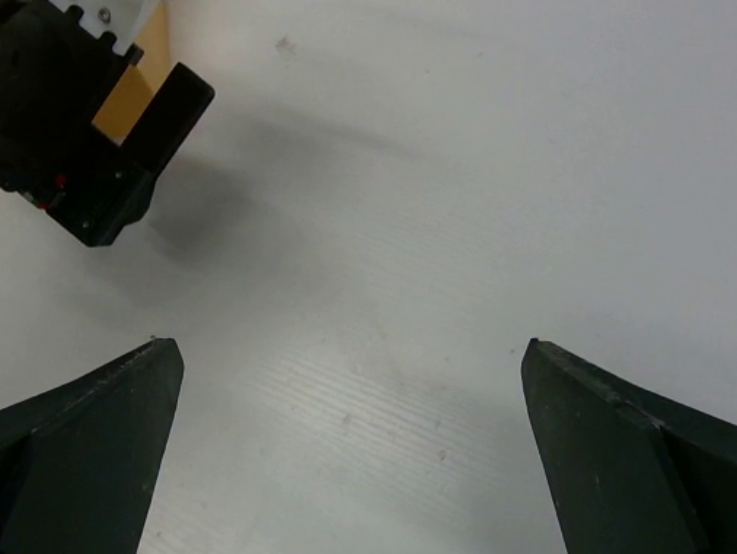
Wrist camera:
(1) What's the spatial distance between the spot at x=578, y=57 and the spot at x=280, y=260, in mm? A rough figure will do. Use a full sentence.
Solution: Between the spot at x=578, y=57 and the spot at x=280, y=260, the distance is 242 mm.
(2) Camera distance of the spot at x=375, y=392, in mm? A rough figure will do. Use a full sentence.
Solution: In this image, the depth of the spot at x=375, y=392 is roughly 311 mm.
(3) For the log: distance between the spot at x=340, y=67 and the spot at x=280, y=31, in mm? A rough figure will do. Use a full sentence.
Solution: The actual distance between the spot at x=340, y=67 and the spot at x=280, y=31 is close to 60 mm.
